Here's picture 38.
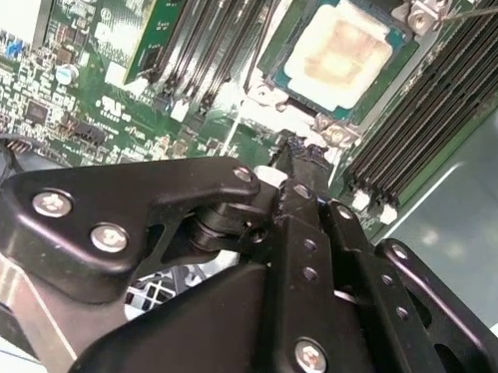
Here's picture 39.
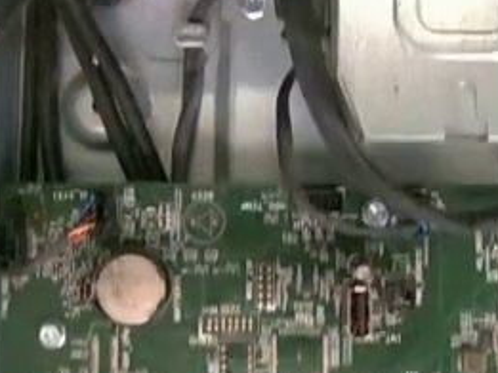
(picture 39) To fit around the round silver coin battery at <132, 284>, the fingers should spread 0.020 metres.
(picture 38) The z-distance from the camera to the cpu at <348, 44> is 0.191 metres.
